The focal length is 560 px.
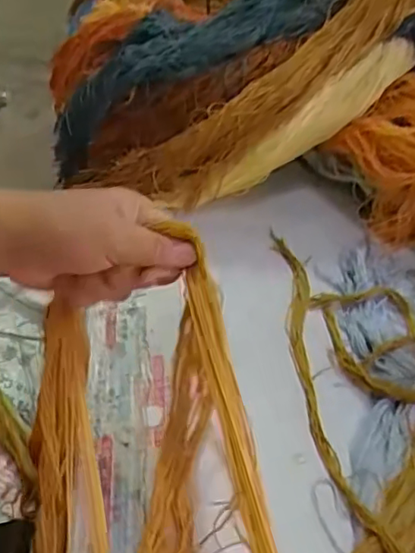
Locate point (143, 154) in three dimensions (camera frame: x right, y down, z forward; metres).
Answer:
(-0.064, -0.112, 0.539)

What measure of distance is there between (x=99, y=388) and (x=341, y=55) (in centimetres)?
36.6

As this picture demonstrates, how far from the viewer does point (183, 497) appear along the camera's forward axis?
1.262 feet

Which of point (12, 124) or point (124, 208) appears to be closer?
point (124, 208)

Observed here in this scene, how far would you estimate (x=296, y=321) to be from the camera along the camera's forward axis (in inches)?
20.12

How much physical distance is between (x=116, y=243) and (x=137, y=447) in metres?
0.16

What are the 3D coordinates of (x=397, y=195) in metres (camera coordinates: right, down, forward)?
(0.170, -0.072, 0.580)

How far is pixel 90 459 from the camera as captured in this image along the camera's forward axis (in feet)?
1.20

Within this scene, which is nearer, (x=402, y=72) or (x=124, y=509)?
(x=124, y=509)

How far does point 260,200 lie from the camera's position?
1.981 feet

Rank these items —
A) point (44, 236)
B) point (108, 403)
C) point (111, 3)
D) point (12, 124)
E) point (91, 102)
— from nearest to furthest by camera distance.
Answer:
point (44, 236) < point (108, 403) < point (91, 102) < point (111, 3) < point (12, 124)

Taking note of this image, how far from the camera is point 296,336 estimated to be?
50.1 cm

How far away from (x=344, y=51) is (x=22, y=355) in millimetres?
803

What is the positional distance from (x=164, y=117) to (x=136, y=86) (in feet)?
0.13

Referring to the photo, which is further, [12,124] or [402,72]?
[12,124]

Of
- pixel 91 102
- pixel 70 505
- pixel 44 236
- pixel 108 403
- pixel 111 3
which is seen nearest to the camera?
pixel 44 236

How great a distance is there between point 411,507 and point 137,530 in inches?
7.64

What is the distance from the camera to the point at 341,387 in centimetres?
48.0

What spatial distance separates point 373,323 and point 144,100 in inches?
11.36

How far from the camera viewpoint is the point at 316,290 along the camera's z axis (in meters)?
0.54

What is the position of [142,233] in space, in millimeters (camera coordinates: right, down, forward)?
(-42, -25, 348)

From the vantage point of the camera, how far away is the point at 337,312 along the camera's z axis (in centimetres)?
52.7

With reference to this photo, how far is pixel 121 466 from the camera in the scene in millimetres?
400
